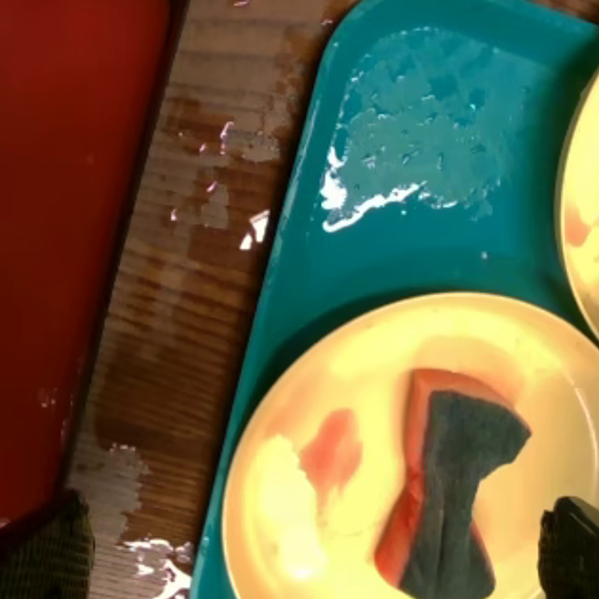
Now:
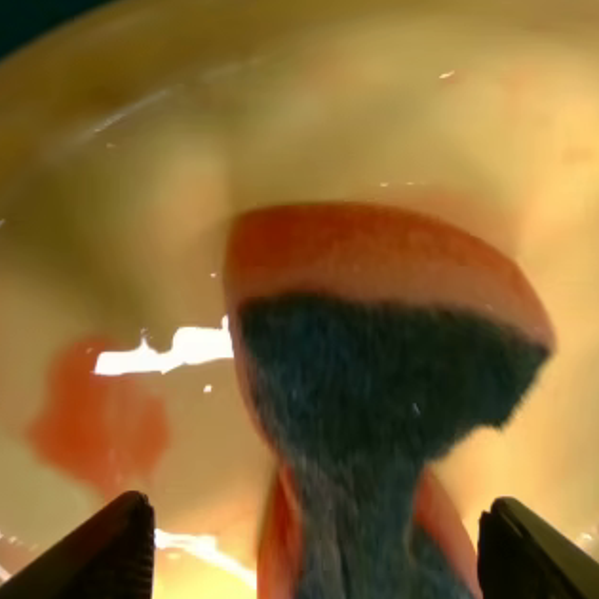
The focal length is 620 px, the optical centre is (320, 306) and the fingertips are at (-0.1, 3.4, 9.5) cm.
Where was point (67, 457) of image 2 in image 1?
[313, 468]
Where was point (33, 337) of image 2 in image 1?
[325, 405]
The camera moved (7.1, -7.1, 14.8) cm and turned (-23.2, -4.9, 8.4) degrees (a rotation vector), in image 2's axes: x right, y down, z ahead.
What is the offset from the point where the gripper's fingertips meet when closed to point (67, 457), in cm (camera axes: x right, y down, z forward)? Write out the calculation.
In image 1: (313, 468)
Lens distortion: small
With the camera's turn undone = (313, 468) rotated by (23.2, 4.9, -8.4) degrees = (371, 209)
Shift in x = 371 - 67 = 304 px
Pixels from centre = 371 - 320 = 51 px
Depth = (focal length · move right - pixels from centre · move ahead) / shift = (620 · 7.1 - 51 · 14.8) / 304 = (4402 - 754.8) / 304 = 3647.2 / 304 = 12.0 cm
Right of the camera = (x - centre x) · depth / focal length = (67 - 320) · 12.0 / 620 = -4.9 cm
Down from the camera = (y - centre y) · depth / focal length = (457 - 306) · 12.0 / 620 = 2.9 cm
Offset = (right, down, depth) - fingertips = (-4.9, 2.9, 12.0) - (-0.1, 3.4, 9.5) = (-4.8, -0.5, 2.5) cm
If I closed now, would that point be between the fingertips? no
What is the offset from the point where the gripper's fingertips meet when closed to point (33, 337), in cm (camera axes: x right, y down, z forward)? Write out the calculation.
In image 1: (325, 405)
Lens distortion: small
With the camera's turn undone = (325, 405) rotated by (23.2, 4.9, -8.4) degrees = (375, 145)
Shift in x = 375 - 33 = 342 px
Pixels from centre = 375 - 320 = 55 px
Depth = (focal length · move right - pixels from centre · move ahead) / shift = (620 · 7.1 - 55 · 14.8) / 342 = (4402 - 814) / 342 = 3588 / 342 = 10.5 cm
Right of the camera = (x - centre x) · depth / focal length = (33 - 320) · 10.5 / 620 = -4.9 cm
Down from the camera = (y - centre y) · depth / focal length = (337 - 306) · 10.5 / 620 = 0.5 cm
Offset = (right, down, depth) - fingertips = (-4.9, 0.5, 10.5) - (-0.1, 3.4, 9.5) = (-4.8, -2.9, 1.0) cm
If I closed now, would that point be between the fingertips? no
